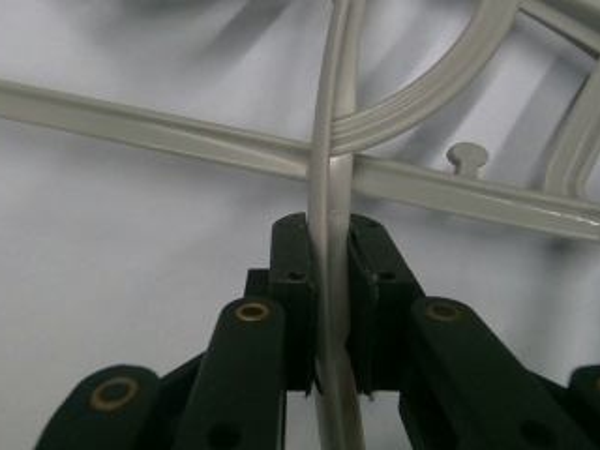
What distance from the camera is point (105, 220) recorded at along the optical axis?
122 millimetres

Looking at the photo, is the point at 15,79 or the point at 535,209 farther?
the point at 15,79

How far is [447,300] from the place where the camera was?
7.3 centimetres

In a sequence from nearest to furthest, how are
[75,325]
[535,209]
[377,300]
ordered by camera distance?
[377,300] < [535,209] < [75,325]

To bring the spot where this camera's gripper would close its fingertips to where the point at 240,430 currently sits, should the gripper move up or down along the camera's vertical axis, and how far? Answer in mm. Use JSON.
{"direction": "down", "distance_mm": 17}

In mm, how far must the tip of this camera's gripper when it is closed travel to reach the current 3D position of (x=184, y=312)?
43

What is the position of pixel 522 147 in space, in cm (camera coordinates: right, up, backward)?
(6.7, 2.4, -12.5)

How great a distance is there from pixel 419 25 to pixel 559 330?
0.334 feet

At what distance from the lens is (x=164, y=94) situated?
0.423ft

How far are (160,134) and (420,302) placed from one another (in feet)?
0.26

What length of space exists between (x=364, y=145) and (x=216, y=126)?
1.31 inches

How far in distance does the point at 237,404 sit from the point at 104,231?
90 mm

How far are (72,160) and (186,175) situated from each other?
0.04 metres

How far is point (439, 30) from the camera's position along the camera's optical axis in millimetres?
133

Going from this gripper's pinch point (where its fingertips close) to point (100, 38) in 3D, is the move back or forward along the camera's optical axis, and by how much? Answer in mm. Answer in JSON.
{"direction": "forward", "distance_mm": 19}

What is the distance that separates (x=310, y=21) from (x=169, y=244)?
85mm

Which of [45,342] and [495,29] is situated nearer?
[495,29]

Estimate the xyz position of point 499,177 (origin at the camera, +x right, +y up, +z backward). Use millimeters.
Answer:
(60, 14, -124)

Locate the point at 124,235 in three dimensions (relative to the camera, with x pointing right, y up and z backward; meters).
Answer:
(-0.053, -0.003, -0.121)

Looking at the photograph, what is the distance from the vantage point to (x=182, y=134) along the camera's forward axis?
108mm

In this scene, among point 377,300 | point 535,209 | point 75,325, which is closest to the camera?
point 377,300

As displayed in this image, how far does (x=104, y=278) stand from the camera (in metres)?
0.12

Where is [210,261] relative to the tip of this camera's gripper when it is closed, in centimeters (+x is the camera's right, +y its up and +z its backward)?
(-3.1, -0.3, -0.6)

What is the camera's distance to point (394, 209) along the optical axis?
11.8 centimetres

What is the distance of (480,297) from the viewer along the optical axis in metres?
0.12

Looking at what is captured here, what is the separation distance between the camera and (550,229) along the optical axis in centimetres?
10.1

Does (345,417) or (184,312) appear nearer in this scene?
(345,417)
